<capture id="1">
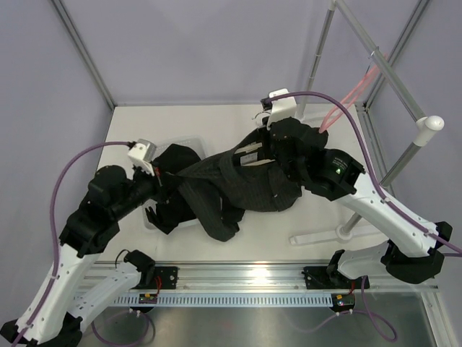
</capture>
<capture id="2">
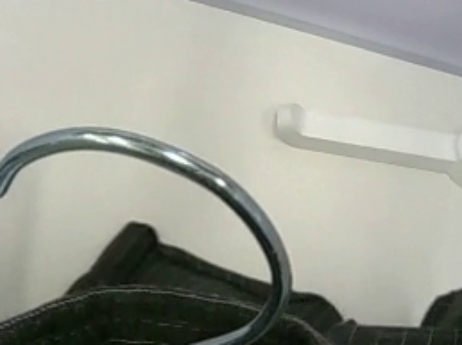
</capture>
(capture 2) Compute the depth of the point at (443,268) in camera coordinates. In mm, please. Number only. 606
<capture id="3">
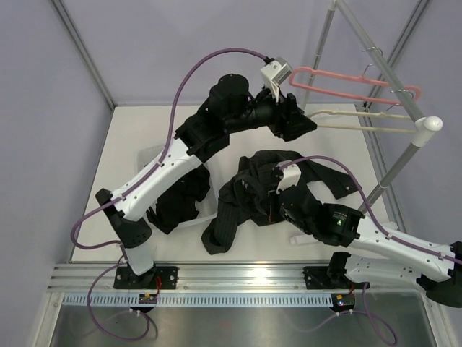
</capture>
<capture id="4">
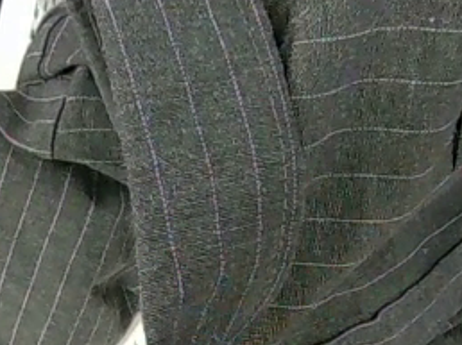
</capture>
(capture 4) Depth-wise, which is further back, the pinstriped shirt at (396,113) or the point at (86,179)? point at (86,179)
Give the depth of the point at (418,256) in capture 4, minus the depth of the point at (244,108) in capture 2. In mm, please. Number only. -456
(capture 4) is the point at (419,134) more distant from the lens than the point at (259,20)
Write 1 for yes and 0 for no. 1
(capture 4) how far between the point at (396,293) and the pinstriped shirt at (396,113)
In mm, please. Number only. 66
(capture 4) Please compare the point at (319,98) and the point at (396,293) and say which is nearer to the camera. point at (319,98)
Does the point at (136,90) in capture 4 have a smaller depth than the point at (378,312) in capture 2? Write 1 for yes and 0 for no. 1
